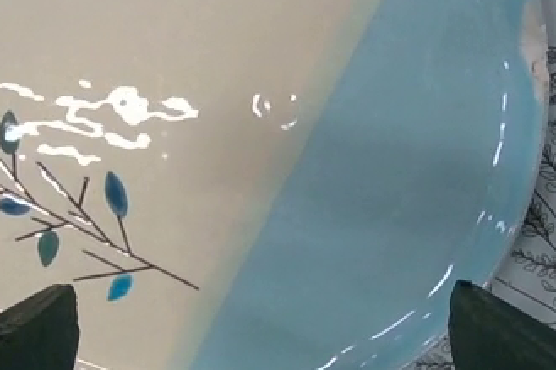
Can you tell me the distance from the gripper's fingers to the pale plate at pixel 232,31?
0.075 metres

